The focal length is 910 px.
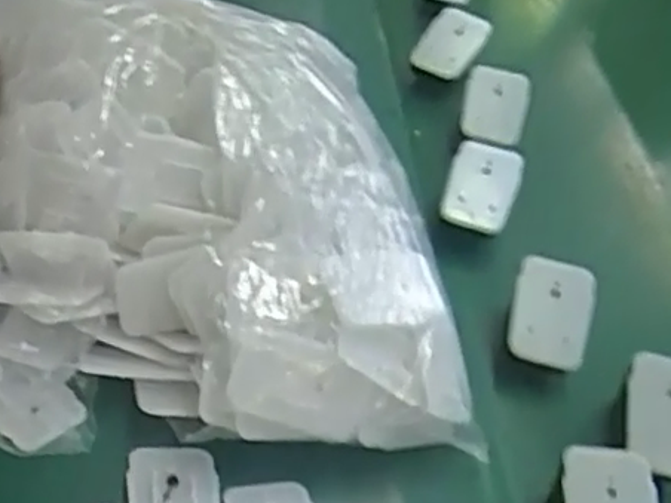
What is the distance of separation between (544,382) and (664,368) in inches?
2.57

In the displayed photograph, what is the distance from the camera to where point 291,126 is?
1.558 feet

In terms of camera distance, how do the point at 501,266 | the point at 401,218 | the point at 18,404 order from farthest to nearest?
1. the point at 501,266
2. the point at 401,218
3. the point at 18,404

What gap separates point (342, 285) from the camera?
457 millimetres

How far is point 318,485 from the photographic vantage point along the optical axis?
1.524ft

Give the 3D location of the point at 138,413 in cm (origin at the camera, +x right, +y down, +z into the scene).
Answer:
(-10.5, 8.6, 46.6)

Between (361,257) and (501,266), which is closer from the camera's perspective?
(361,257)

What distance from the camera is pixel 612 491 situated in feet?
1.515

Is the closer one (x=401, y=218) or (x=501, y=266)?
(x=401, y=218)

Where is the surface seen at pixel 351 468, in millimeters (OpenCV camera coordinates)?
(7, 113, 468)

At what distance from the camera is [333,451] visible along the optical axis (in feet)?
1.516

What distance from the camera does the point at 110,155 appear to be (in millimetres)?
466

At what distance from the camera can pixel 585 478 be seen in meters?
0.461

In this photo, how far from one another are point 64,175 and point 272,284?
0.452 ft

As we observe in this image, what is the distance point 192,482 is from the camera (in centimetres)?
44.1

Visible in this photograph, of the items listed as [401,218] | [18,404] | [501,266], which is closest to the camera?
[18,404]

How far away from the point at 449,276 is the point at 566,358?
9.9 cm

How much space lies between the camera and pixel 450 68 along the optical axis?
2.424ft

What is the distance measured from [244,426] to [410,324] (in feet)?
0.334

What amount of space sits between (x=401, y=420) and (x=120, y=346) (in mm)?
155

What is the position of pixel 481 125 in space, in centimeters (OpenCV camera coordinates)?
(9.5, -8.4, 67.1)

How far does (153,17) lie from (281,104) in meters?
0.112
